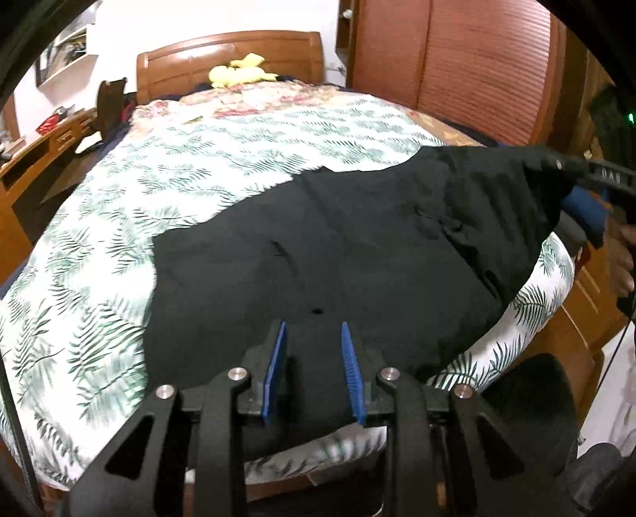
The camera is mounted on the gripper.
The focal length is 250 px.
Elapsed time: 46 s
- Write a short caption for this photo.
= Gripper holding black cloth over a bed
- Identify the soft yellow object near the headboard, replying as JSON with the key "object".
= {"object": "plush toy"}
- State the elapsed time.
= 46 s
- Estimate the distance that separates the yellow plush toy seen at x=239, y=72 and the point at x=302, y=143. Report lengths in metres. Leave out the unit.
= 1.293
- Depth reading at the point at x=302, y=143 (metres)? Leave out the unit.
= 0.575
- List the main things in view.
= bed, black cloth, plush toy, wooden headboard, wardrobe, desk, grippers
